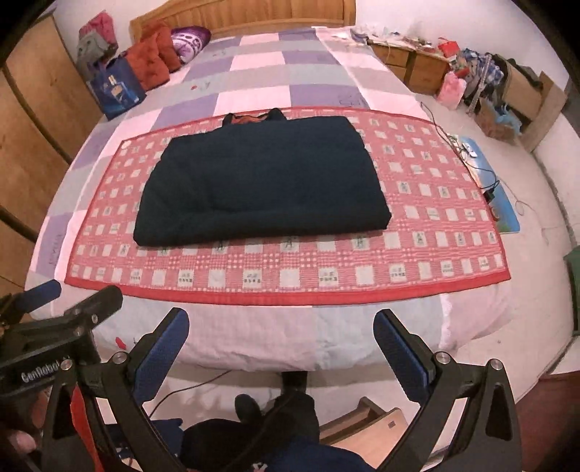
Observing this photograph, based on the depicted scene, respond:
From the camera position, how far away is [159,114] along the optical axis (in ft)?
2.733

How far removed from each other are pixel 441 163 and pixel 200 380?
4.295 feet

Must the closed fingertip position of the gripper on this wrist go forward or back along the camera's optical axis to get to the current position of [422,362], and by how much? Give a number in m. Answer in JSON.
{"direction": "back", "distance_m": 0.064}

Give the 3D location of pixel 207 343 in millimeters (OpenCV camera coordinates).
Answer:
(-166, 215, 424)

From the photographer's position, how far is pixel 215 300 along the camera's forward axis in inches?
18.09

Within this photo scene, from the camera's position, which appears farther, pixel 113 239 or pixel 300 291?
pixel 113 239

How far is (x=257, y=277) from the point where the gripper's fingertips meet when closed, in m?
0.353

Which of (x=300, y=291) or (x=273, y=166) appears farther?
(x=273, y=166)

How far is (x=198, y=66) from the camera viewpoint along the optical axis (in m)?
1.066

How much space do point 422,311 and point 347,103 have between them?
2.583 feet

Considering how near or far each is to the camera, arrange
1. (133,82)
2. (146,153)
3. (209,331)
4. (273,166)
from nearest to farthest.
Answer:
(209,331) < (273,166) < (146,153) < (133,82)

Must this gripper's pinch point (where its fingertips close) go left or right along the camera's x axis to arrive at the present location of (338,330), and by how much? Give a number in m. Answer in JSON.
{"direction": "right", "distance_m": 0.108}

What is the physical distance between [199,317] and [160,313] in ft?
0.353

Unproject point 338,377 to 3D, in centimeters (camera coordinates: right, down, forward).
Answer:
(21.5, 53.3, 75.8)

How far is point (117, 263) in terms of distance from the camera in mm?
510

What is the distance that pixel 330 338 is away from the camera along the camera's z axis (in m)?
0.419

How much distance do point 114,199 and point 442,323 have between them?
3.480 ft

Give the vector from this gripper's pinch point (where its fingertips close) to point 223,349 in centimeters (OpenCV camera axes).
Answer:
(-13.0, 18.7, 29.0)

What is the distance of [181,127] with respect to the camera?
753 mm

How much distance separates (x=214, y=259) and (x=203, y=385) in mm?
703

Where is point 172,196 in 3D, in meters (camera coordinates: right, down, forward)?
(-0.299, -0.124, 0.531)

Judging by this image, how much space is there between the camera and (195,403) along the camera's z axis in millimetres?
763

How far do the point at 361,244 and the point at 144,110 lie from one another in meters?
1.263

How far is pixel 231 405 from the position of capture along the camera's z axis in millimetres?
767

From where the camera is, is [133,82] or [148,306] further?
[133,82]

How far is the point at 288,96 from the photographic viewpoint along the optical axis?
77.7 cm

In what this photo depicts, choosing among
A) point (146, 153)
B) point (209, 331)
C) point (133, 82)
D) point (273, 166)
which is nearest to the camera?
point (209, 331)
